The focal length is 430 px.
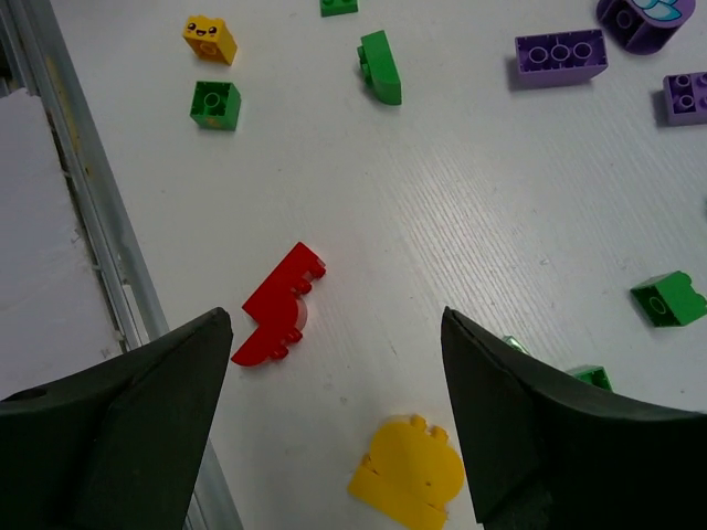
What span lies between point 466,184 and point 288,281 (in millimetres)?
155

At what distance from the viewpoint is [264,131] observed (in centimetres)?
36.4

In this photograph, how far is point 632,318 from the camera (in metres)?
0.306

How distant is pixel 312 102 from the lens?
363mm

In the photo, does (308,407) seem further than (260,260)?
No

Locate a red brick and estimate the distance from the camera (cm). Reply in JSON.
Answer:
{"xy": [280, 320], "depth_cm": 30.7}

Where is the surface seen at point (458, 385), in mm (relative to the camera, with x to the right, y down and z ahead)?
(31, 33, 126)

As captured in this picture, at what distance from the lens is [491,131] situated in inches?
13.39

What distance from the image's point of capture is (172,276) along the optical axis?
353 mm

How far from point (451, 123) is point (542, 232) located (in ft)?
0.368

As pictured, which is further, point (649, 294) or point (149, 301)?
point (149, 301)

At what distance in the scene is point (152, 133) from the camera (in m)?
0.378

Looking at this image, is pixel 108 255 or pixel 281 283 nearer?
pixel 281 283

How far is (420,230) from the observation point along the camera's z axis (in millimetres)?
335

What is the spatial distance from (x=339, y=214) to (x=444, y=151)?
9.7 cm

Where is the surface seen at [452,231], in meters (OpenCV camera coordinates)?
(0.075, -0.031, 0.331)

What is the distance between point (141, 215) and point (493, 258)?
0.290 m

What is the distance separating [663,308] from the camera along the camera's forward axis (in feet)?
0.935

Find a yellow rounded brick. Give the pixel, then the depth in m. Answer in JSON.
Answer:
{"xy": [405, 480], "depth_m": 0.277}
